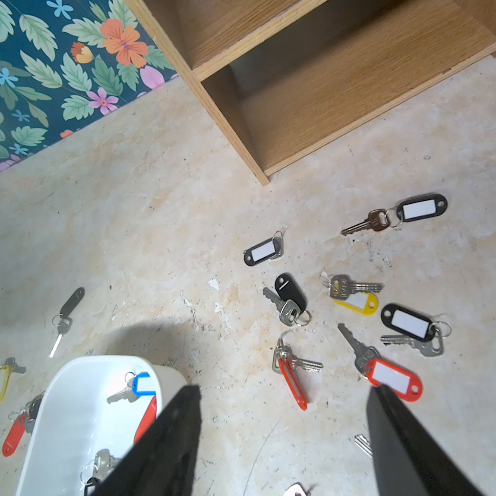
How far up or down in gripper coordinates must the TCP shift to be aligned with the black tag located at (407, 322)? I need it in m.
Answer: down: 0.101 m
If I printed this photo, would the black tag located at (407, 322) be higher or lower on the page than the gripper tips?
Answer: higher
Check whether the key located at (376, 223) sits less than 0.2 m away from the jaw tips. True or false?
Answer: false
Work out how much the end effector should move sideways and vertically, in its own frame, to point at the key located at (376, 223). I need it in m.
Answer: right: 0.108 m and down: 0.042 m
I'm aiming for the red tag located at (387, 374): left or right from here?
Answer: right
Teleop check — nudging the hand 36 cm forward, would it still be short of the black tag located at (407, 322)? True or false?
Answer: false
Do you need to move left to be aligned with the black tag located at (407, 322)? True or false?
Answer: false
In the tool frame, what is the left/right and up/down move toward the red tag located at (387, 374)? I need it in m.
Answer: right: 0.101 m and down: 0.134 m
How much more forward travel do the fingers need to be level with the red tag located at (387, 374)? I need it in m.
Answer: 0.122 m
